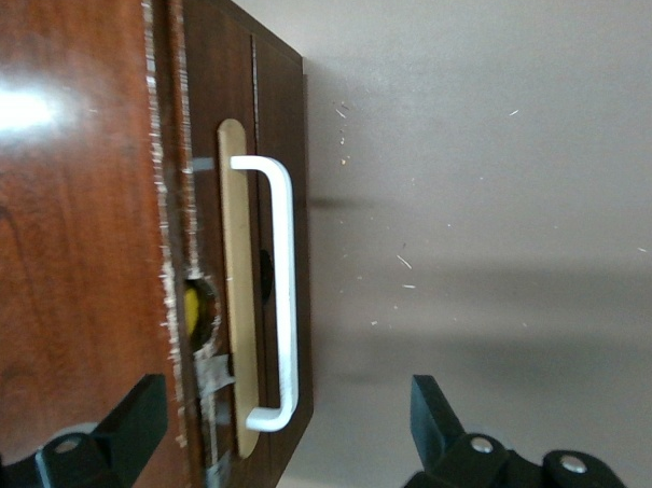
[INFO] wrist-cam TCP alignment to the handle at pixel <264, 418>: left: 0.7 inches and down: 2.1 inches
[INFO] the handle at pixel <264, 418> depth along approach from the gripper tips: 3.0 inches
